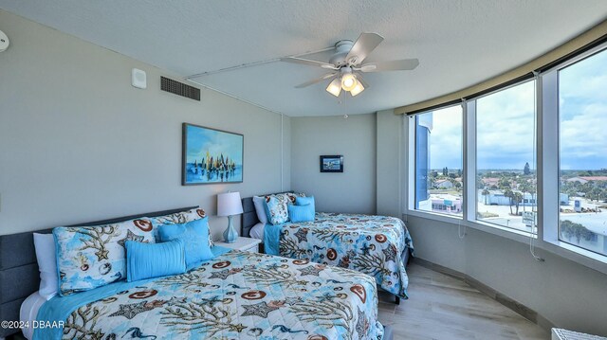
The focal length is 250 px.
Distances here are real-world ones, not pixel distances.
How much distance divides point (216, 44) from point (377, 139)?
10.5 ft

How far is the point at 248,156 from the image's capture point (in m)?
3.89

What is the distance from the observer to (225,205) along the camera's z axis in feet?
10.0

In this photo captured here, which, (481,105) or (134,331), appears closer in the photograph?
(134,331)

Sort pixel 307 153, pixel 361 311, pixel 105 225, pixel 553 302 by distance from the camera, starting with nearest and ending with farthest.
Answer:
1. pixel 361 311
2. pixel 105 225
3. pixel 553 302
4. pixel 307 153

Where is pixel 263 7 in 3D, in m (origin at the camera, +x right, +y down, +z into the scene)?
(-0.25, -1.03, 1.60)

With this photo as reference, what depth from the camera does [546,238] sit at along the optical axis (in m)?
2.35

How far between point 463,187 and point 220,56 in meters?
3.38

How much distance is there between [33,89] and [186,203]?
1550 mm

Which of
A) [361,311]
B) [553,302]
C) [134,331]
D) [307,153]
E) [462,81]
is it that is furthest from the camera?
[307,153]

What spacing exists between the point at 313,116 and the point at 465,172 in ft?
9.00

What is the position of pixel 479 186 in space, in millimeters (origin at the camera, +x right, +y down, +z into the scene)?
(2306, 211, 3326)

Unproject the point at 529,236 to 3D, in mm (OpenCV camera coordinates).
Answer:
(2272, 667, 2549)

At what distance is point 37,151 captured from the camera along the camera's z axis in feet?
5.86

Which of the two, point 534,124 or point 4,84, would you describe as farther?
point 534,124

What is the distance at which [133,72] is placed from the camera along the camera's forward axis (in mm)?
2320

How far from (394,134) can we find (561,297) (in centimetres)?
280

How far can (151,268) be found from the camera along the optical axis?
6.00ft

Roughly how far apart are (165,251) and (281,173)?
117 inches

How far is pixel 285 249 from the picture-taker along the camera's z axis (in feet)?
11.0

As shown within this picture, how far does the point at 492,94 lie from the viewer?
120 inches

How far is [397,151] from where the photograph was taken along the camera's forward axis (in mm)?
4266

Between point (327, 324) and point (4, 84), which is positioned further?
point (4, 84)
